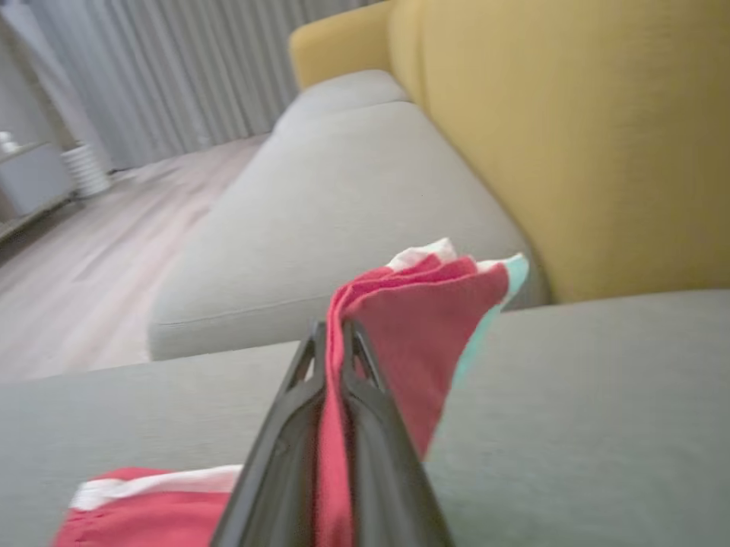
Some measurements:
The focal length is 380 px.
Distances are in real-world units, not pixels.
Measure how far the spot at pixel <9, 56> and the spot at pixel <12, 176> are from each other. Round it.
~1.2m
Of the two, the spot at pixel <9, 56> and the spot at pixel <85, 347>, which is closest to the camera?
the spot at pixel <85, 347>
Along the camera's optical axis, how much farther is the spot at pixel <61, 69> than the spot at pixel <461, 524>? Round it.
~2.8m
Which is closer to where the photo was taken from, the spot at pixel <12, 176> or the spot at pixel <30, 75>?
the spot at pixel <12, 176>
